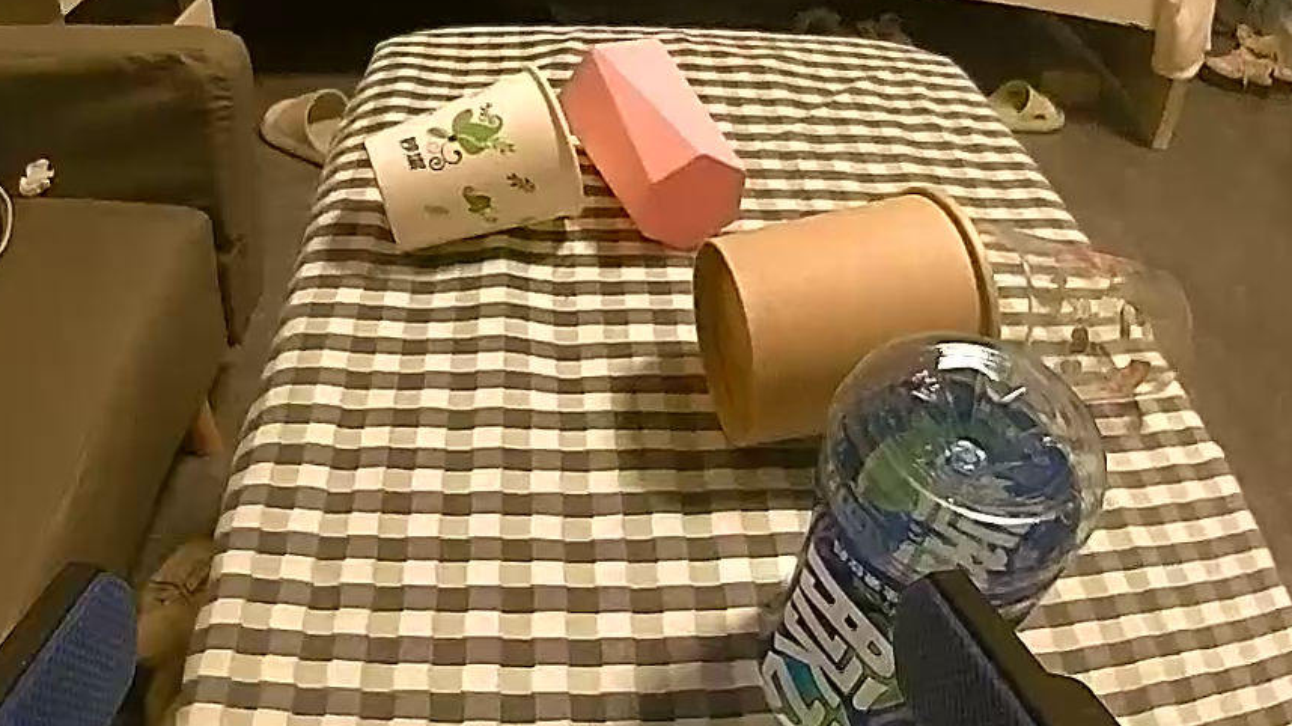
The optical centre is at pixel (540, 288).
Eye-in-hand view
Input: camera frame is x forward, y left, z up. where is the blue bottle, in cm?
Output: (18.0, -9.6, -3.2)
